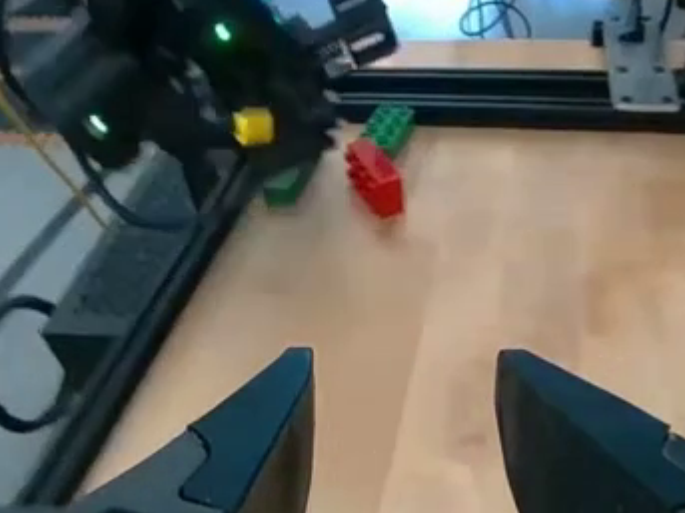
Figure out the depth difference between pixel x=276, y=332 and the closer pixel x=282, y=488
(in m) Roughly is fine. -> 0.33 metres
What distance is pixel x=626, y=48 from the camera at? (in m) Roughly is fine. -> 0.59 metres
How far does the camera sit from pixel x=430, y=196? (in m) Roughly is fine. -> 0.50 metres
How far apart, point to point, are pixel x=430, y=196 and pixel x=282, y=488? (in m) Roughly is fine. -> 0.43 metres
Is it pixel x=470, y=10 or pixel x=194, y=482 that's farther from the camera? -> pixel x=470, y=10
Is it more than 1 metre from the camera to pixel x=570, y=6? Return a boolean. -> true
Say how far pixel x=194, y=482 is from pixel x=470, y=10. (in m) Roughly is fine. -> 3.05 metres
